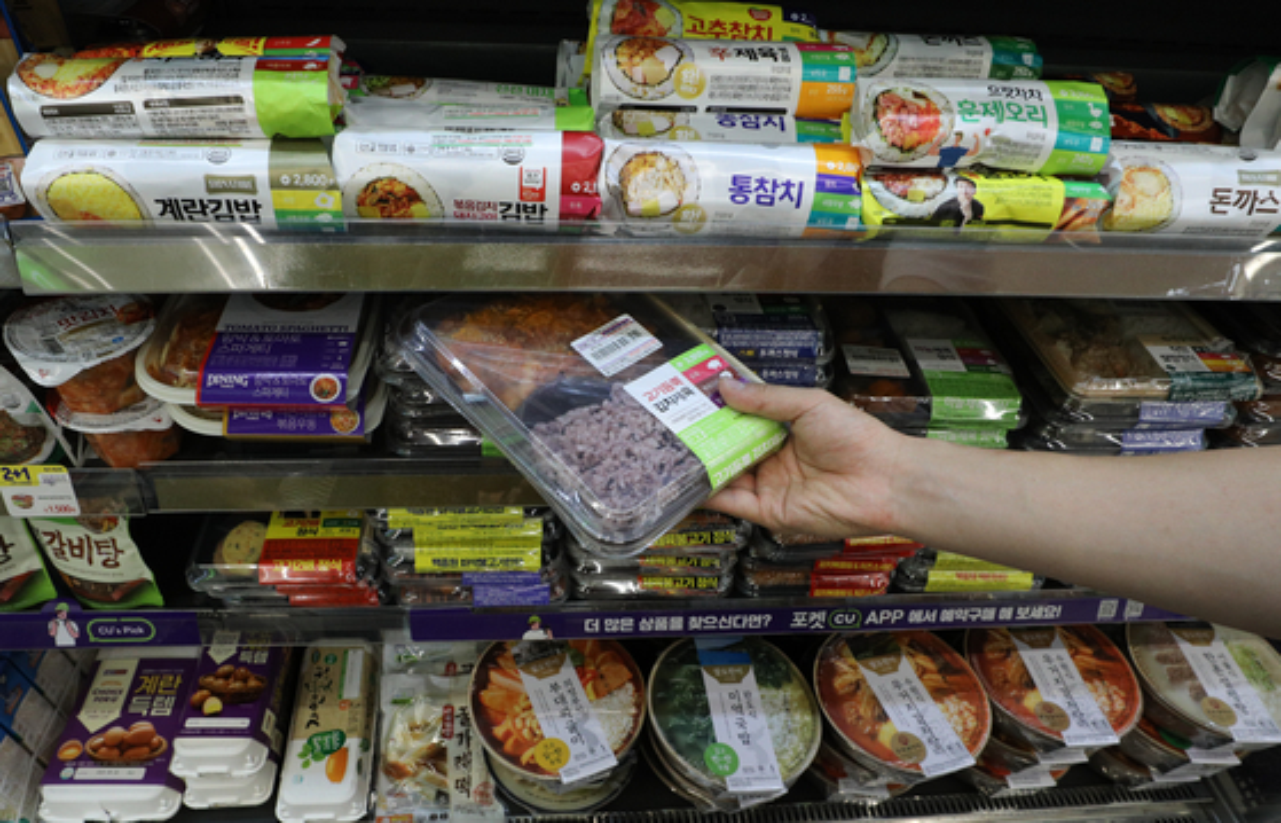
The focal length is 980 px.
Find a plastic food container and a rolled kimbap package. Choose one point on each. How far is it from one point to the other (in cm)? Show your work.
Plastic food container: at (594, 404), depth ≈ 63.8 cm
Rolled kimbap package: at (186, 182), depth ≈ 55.5 cm
Difference in the image plane ≈ 25.9 cm
Depth difference = 63.8 - 55.5 = 8.3 cm
Distance = sqrt(difference in the image plane^2 + depth difference^2) = sqrt(25.9^2 + 8.3^2) = 27.2 cm
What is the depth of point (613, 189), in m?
0.58
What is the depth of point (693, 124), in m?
0.67
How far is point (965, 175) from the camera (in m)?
0.61
